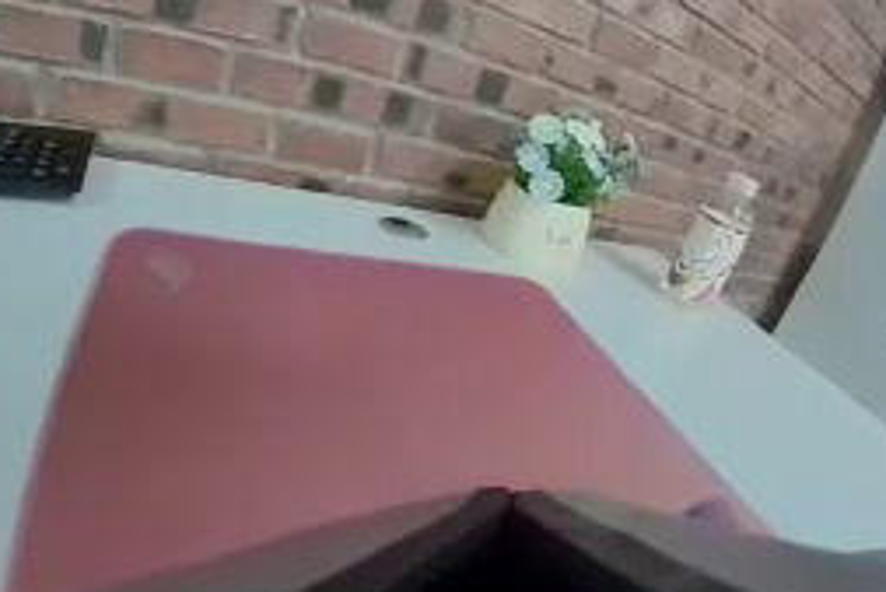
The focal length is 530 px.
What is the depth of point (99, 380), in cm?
23.1
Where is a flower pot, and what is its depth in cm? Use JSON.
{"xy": [534, 232], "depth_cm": 60.6}
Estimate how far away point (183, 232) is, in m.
0.392
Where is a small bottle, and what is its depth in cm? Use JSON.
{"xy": [719, 225], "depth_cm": 63.2}
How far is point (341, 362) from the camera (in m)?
0.326
